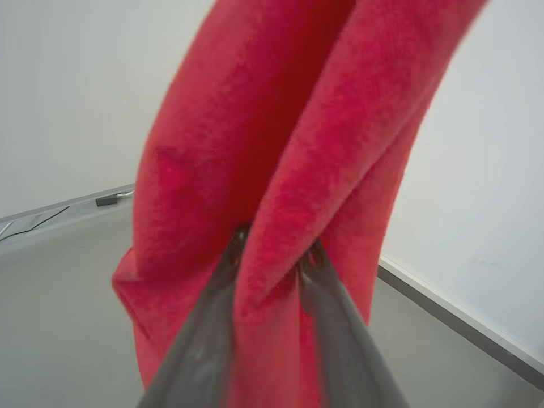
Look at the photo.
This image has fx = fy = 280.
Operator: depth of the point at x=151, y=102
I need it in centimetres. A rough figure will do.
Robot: around 72cm
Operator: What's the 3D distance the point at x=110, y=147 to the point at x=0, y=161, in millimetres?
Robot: around 218mm
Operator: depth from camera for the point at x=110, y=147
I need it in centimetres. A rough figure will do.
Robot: around 71cm
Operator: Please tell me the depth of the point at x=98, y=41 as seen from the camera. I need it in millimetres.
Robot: around 594mm
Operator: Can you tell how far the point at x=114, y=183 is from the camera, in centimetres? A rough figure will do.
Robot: around 76cm
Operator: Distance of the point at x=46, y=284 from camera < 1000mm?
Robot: yes
